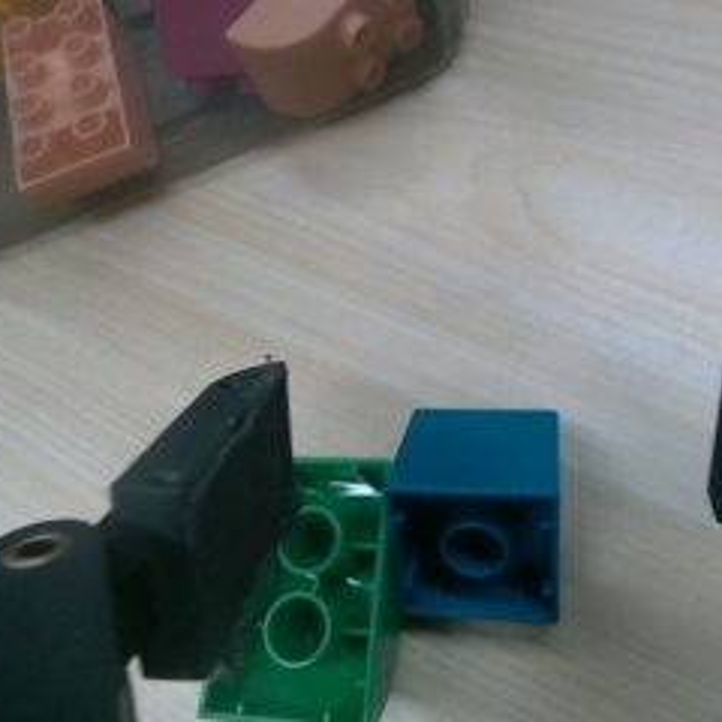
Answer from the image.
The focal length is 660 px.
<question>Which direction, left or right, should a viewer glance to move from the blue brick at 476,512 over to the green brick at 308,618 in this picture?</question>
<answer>left</answer>
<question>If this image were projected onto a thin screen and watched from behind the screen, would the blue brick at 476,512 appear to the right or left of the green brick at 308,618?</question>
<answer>left</answer>
